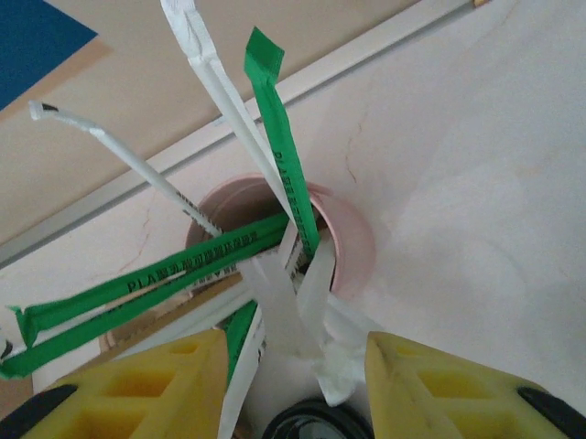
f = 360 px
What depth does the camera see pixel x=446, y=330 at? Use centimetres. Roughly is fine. approximately 26 centimetres
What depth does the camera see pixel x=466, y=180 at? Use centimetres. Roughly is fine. approximately 26 centimetres
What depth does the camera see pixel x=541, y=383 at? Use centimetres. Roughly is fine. approximately 24 centimetres
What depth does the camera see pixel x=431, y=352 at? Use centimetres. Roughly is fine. approximately 8 centimetres
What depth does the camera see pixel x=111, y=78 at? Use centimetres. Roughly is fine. approximately 27 centimetres
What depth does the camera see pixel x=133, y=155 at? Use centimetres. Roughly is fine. approximately 16 centimetres
